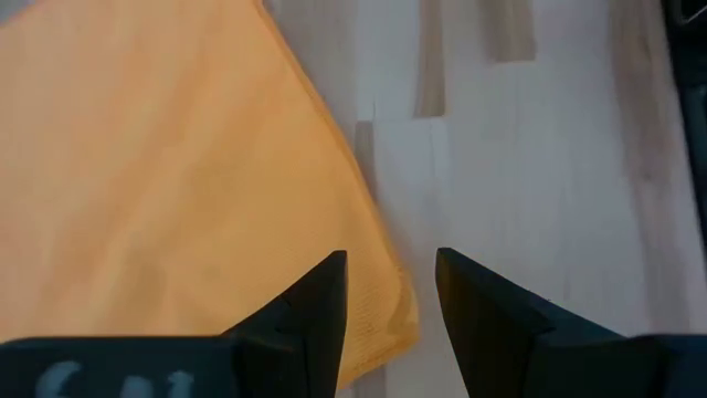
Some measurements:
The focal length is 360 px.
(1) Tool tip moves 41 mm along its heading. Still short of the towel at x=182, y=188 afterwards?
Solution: Yep.
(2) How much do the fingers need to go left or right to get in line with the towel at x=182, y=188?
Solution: 10.6 cm left.
